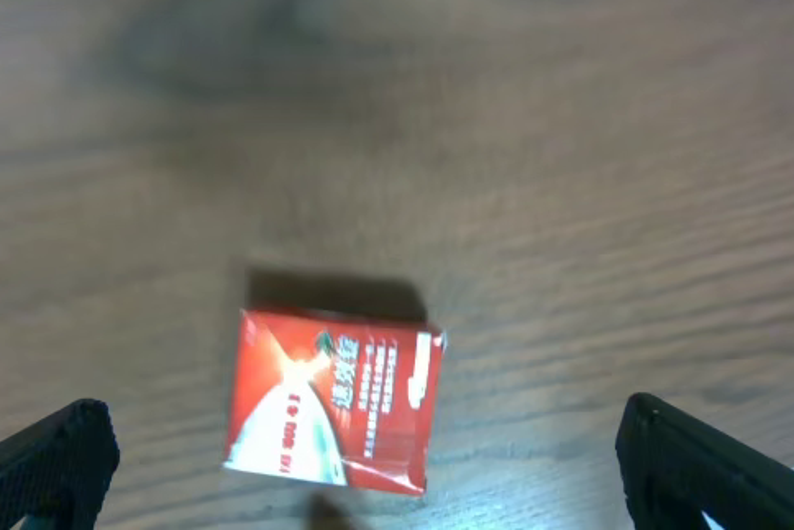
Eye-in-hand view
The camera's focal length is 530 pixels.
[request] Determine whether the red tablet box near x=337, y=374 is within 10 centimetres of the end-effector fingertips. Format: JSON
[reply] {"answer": false}
